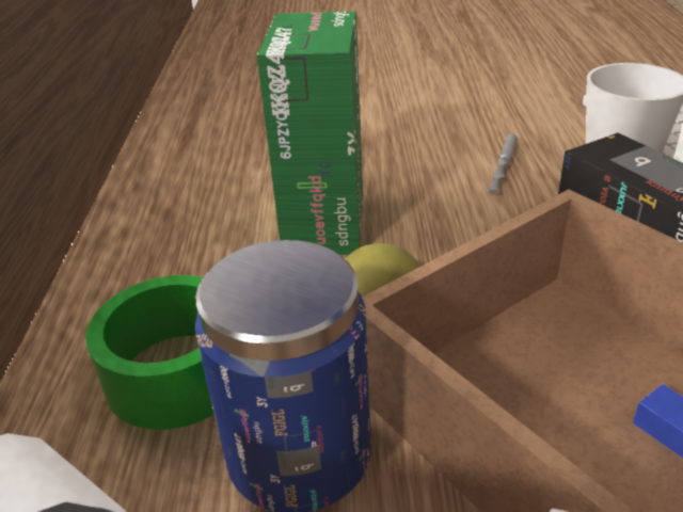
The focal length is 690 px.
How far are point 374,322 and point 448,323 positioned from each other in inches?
3.59

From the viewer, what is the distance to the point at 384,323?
1.292 ft

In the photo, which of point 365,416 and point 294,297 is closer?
point 294,297

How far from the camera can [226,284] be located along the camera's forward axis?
1.112ft

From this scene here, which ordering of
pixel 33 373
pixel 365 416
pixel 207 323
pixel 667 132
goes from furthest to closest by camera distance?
pixel 667 132 > pixel 33 373 > pixel 365 416 > pixel 207 323

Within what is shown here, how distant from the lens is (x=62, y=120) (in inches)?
29.73

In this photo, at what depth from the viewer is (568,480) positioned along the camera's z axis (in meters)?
0.304

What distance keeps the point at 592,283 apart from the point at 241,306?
11.53 inches

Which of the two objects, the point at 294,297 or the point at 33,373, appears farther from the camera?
the point at 33,373

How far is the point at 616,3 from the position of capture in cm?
108.7

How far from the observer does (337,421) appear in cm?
34.6

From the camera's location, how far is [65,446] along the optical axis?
0.429 m

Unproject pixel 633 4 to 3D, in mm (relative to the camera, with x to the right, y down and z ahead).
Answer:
(455, -391, 1078)

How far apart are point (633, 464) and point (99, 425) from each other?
0.324 m

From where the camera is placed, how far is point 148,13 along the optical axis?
44.13 inches

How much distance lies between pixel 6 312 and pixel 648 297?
1.722 ft

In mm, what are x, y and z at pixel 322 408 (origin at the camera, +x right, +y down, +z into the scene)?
(-9, 73, 334)

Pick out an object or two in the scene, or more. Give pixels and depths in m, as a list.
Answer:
- jar (287, 372): 0.315 m
- box (314, 127): 0.510 m
- cup (633, 112): 0.584 m
